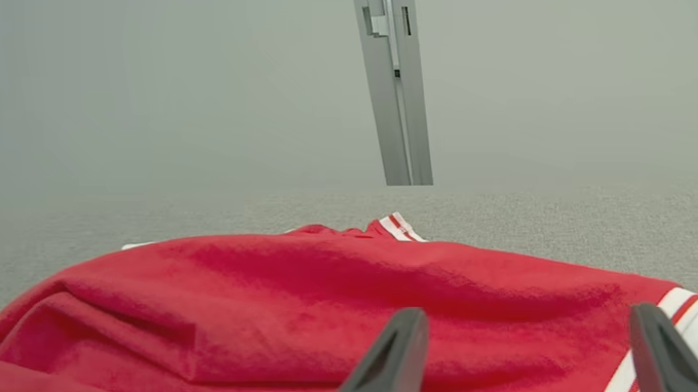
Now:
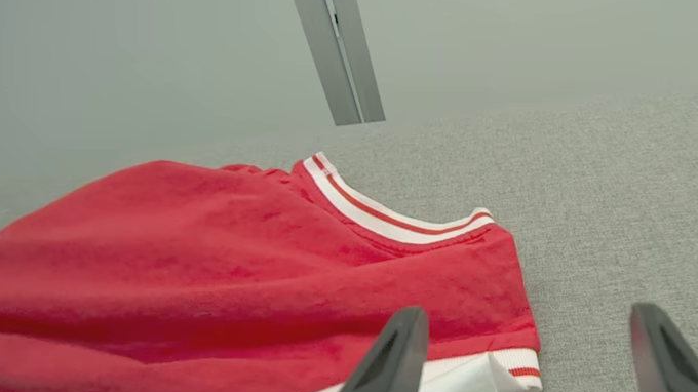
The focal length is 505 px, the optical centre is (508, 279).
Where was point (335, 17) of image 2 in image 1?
[400, 89]
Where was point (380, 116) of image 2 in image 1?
[428, 180]
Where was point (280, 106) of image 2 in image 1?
[337, 158]
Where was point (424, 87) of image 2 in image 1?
[471, 154]
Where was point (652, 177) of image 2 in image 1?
[686, 268]
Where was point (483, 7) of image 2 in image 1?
[535, 89]
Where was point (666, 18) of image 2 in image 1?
out of view
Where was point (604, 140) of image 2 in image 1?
[643, 228]
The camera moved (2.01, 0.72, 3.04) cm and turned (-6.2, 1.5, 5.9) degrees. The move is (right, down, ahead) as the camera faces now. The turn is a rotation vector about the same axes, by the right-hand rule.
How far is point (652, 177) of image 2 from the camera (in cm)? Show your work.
In image 1: (686, 268)
Lens distortion: small
Without the rotation = (686, 268) rotated by (6.2, -1.5, -5.9) degrees = (668, 196)
Disparity in y = 196 - 177 = 19 px
Pixels from centre = 196 - 279 = -83 px
Depth = (focal length * move down - pixels from centre * move ahead) / disparity = (505 * 0.72 - (-83) * 3.04) / 19 = (363.6 - (-252.32)) / 19 = 615.92 / 19 = 32.4 cm
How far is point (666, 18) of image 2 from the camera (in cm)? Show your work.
In image 1: out of view, so can't triangulate
Depth by eye ≈ 69.5 cm
